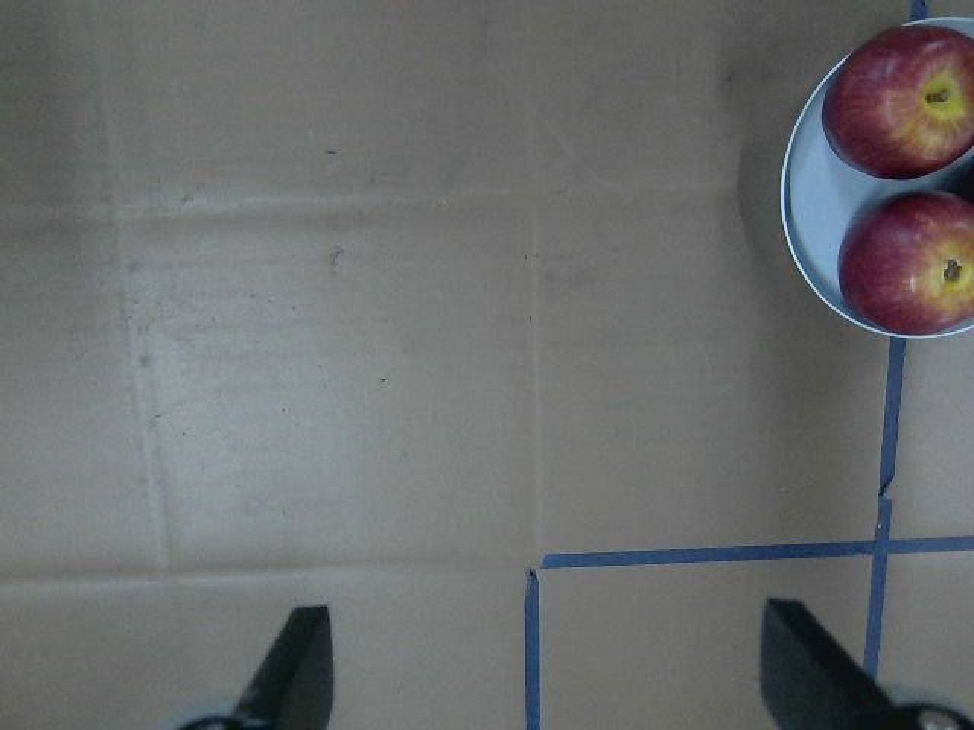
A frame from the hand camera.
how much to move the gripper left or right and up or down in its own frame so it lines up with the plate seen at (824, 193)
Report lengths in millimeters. It's 188 mm right and 137 mm up in the gripper's frame.
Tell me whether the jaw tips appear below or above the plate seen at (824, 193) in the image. The jaw tips appear below the plate seen at (824, 193) in the image.
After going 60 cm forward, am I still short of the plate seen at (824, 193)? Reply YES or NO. NO
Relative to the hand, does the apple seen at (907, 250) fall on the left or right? The apple seen at (907, 250)? right.
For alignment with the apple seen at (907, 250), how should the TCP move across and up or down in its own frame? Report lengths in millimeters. You'd move 210 mm right and 99 mm up.
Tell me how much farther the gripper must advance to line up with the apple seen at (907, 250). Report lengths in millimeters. 223 mm from the fingertips.
